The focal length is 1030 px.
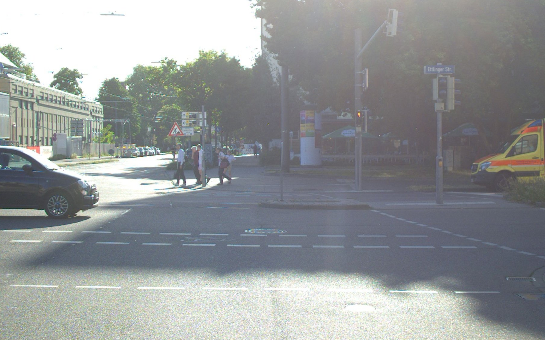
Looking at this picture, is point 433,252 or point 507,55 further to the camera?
point 507,55

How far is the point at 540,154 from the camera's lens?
37.4 metres

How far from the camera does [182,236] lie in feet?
58.9

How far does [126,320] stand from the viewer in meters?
9.35

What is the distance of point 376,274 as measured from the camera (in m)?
13.0

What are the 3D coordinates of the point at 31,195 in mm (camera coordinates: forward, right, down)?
(21326, -4993, 517)

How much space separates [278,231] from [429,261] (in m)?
4.99

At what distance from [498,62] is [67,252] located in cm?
3082

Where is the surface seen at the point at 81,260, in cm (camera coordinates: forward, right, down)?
(1403, -260, 122)

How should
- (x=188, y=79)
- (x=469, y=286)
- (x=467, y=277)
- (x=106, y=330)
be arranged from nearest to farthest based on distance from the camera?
(x=106, y=330)
(x=469, y=286)
(x=467, y=277)
(x=188, y=79)

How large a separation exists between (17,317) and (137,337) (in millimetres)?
1516

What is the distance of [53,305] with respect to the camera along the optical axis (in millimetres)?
10196

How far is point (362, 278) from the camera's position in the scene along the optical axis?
41.7ft

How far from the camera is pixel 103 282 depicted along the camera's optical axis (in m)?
12.0

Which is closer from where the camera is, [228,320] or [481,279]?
[228,320]

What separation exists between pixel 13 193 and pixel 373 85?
2174cm

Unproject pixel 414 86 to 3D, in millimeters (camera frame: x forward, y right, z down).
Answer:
(44201, 6082, -3591)

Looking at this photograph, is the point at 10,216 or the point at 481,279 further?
the point at 10,216

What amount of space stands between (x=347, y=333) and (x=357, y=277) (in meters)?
3.84

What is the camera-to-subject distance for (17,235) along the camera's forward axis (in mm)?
17541

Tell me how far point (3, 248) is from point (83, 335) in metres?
7.24

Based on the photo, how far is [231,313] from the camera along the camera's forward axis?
9746 millimetres

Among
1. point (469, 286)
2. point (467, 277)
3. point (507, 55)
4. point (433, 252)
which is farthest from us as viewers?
point (507, 55)
